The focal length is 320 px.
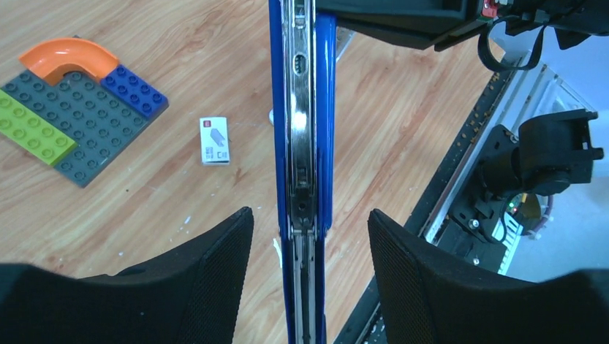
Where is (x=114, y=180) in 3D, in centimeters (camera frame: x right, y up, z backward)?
(-20.2, -0.9, -33.7)

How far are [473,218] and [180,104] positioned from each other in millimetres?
418

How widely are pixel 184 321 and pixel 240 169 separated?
31.5 cm

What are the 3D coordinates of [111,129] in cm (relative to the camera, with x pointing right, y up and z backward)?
(-20.8, 4.6, -34.2)

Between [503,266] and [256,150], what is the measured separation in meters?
0.378

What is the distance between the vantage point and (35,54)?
1.079 feet

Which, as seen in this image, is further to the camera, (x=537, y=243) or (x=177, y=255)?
(x=537, y=243)

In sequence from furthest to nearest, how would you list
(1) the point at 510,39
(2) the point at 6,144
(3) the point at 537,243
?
(1) the point at 510,39
(3) the point at 537,243
(2) the point at 6,144

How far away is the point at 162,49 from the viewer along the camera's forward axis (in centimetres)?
39.5

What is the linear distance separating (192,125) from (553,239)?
55.2cm

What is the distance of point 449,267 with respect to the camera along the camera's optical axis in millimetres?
78

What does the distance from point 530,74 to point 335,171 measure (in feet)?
1.518

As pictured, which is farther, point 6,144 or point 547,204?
point 547,204

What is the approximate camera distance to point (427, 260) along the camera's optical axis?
8.3 cm

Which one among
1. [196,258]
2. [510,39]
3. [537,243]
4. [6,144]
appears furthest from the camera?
[510,39]

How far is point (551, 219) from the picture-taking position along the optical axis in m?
0.475

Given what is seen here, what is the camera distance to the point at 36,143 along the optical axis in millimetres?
309

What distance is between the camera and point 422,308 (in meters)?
0.074

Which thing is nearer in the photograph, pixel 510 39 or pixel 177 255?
pixel 177 255

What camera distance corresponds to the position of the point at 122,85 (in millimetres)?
345

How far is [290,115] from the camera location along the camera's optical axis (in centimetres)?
15.4

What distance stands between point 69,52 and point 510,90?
65.6 cm

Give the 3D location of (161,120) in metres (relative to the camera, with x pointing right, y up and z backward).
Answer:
(-0.166, 0.059, -0.369)
